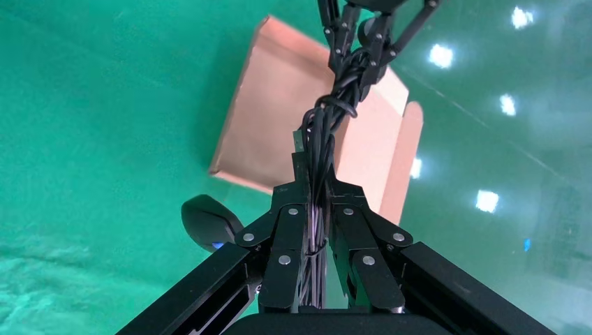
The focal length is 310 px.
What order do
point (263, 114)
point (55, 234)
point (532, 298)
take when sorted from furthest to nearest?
1. point (532, 298)
2. point (263, 114)
3. point (55, 234)

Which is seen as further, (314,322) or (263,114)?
(263,114)

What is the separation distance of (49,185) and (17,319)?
0.494 feet

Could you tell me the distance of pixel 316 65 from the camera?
49.6 cm

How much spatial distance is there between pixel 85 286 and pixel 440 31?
30.64 inches

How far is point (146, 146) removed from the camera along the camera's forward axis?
39.0 cm

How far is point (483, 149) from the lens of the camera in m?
0.745

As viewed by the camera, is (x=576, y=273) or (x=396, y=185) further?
(x=576, y=273)

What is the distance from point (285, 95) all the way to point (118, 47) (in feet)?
0.759

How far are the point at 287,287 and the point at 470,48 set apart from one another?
820 mm

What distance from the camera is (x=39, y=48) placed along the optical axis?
0.337 metres

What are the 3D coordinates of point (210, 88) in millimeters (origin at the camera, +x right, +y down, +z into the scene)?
(-123, -116, 428)

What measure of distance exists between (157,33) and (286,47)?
0.593 ft

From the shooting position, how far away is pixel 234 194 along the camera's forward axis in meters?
0.446

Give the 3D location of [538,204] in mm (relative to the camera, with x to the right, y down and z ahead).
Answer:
(703, 99, 881)

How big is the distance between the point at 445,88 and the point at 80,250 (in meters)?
0.723

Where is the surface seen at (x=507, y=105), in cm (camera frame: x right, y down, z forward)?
(55.2, -17.1, 79.3)

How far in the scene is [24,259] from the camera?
0.334m

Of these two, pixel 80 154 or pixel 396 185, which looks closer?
pixel 80 154

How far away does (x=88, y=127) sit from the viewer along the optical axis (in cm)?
35.9

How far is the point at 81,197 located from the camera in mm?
359

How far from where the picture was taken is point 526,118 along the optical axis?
0.840 meters

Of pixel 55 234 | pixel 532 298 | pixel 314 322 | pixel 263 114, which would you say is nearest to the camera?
pixel 314 322
